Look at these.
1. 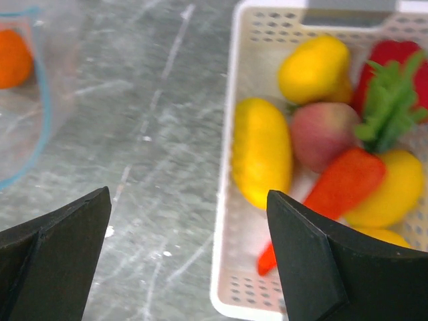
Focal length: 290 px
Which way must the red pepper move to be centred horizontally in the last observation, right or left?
left
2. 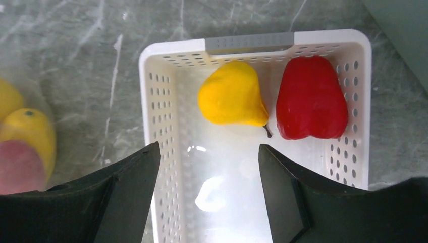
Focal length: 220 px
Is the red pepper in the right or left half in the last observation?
right
